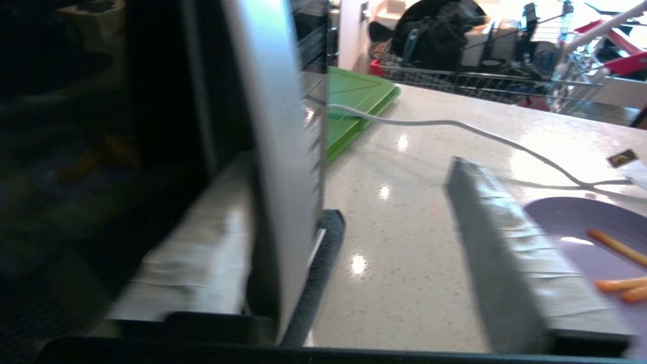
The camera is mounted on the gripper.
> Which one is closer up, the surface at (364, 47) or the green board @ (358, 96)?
the green board @ (358, 96)
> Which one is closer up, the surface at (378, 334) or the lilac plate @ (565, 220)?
the surface at (378, 334)
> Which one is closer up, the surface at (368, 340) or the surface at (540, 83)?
the surface at (368, 340)
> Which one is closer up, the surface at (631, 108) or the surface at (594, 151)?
the surface at (594, 151)
